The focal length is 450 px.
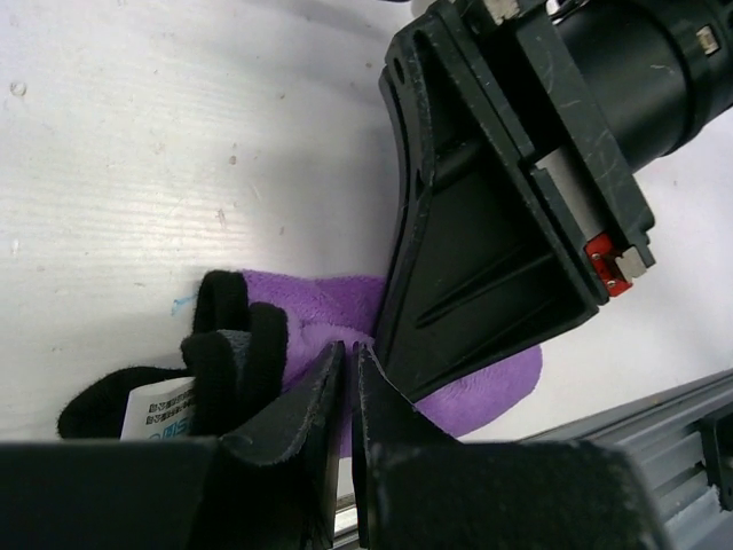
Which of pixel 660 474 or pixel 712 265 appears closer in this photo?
pixel 660 474

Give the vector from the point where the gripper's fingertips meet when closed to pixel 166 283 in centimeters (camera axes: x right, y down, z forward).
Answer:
(-6.2, -2.3, 0.1)

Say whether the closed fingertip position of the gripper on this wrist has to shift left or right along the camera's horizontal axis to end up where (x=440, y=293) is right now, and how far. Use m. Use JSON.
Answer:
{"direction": "right", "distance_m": 0.029}

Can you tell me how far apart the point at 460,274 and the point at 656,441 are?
10.25 inches

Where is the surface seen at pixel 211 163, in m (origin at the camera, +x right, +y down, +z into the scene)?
(-0.059, -0.042, 0.162)

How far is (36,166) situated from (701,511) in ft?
1.454

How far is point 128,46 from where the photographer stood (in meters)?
0.151

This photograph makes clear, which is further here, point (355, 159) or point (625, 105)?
point (355, 159)

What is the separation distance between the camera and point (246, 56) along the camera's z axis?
0.570 feet

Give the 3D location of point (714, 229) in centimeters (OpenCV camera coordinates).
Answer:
(31.0, -4.5, 40.3)

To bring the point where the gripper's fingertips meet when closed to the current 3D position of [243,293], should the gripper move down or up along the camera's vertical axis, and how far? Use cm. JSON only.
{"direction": "up", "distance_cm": 2.0}

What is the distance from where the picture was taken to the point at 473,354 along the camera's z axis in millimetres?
150

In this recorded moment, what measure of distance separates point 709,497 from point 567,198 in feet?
1.128

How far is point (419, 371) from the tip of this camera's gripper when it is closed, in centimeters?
2.5

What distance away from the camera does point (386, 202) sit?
0.204m

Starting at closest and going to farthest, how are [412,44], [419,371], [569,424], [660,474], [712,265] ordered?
[412,44] < [419,371] < [569,424] < [660,474] < [712,265]

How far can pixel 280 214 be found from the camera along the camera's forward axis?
17.5 cm

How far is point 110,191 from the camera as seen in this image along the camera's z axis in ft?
0.469

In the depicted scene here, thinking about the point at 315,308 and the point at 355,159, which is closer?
the point at 315,308

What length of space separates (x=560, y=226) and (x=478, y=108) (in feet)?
0.132

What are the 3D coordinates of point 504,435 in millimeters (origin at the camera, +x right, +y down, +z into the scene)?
(67, 81, 229)

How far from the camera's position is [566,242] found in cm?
12.7

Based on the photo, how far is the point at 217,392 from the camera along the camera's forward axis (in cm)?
11.3

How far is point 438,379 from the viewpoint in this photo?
15.1cm

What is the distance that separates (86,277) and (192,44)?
3.64 inches

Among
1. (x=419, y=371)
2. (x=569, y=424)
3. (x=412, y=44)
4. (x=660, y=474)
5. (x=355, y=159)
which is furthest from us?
(x=660, y=474)

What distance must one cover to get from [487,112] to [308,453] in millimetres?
98
